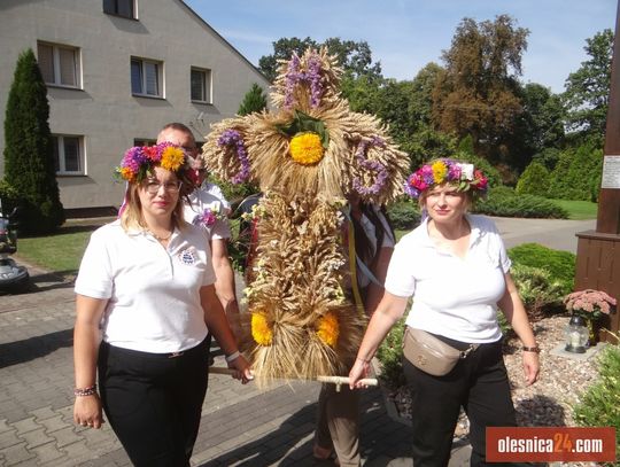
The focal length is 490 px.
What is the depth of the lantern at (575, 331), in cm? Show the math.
Opposite edges: (577, 314), (576, 353)
True size ≈ 37.8 cm
Apparent size = √((577 - 576)² + (353 - 314)²) = 39 px
Distance from the camera = focal length · true size / apparent size = 490 · 37.8 / 39 = 474.9 cm
